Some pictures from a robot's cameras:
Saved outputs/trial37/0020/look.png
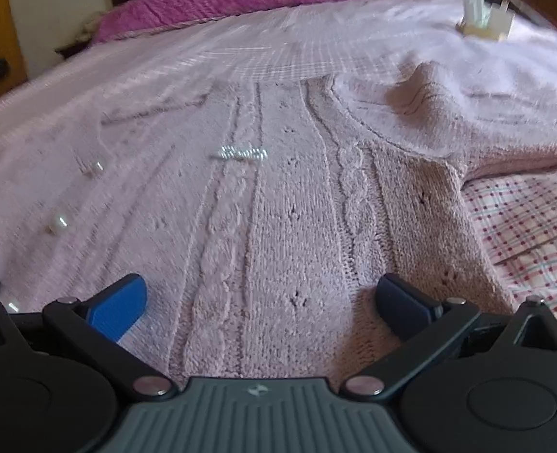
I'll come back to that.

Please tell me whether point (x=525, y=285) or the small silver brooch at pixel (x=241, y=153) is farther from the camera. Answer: The small silver brooch at pixel (x=241, y=153).
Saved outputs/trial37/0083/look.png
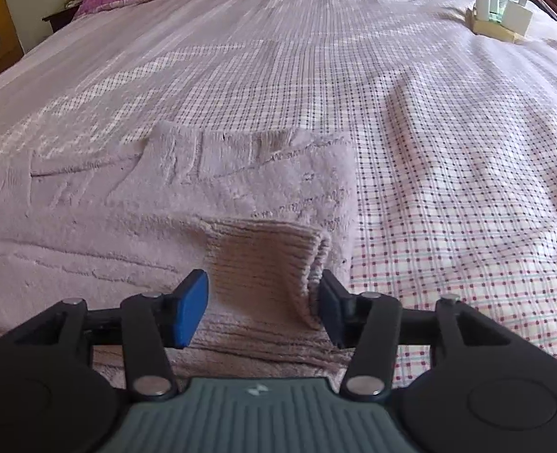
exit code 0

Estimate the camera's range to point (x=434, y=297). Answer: Roughly 17.9 centimetres from the viewpoint.
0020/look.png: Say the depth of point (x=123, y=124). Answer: It's 34.0 centimetres away.
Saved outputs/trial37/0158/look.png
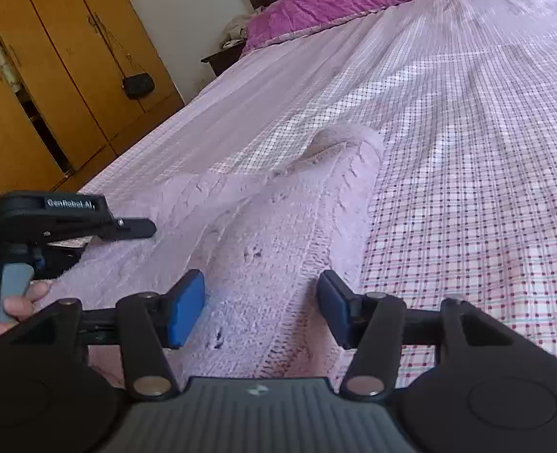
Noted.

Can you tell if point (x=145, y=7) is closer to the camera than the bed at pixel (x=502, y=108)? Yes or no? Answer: no
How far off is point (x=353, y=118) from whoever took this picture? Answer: It's 45.8 centimetres away.
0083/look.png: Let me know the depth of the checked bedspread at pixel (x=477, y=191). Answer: 23.0 centimetres or so.
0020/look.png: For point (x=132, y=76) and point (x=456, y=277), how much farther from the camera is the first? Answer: 40.4 centimetres behind.
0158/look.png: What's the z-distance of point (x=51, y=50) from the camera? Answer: About 171.7 centimetres from the camera.
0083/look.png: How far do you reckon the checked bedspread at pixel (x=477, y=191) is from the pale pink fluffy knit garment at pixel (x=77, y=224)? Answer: Around 30.1 centimetres.
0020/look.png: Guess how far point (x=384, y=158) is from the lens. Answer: Maybe 20.7 centimetres.
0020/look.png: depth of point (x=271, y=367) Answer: Estimated at 12.2 centimetres.
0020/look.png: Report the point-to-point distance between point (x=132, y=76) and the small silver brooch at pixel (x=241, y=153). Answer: Looks like 42.7 centimetres.
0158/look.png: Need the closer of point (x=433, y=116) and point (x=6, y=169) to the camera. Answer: Should be point (x=433, y=116).
